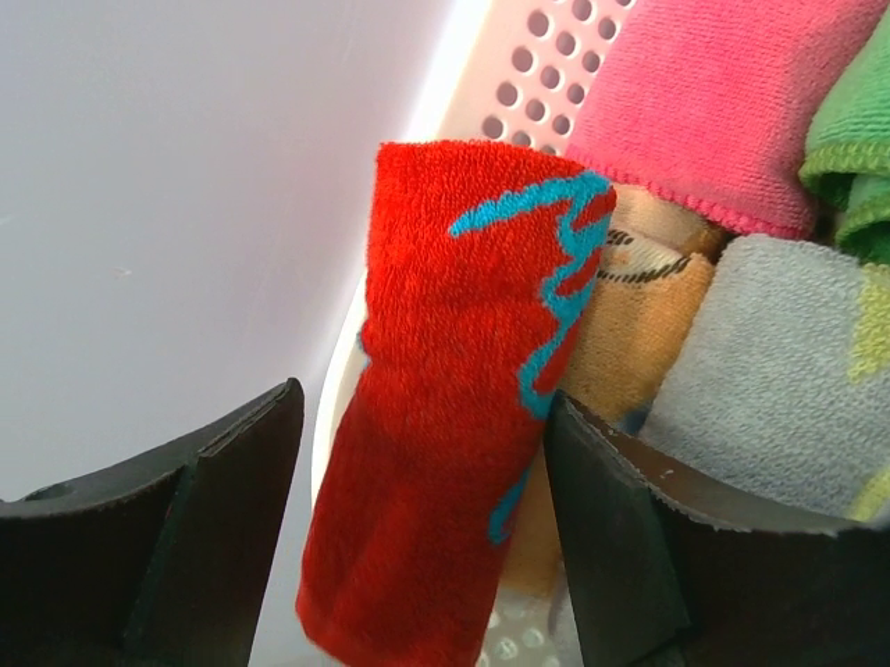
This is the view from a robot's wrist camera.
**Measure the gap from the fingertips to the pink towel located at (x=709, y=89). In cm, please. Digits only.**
11.0

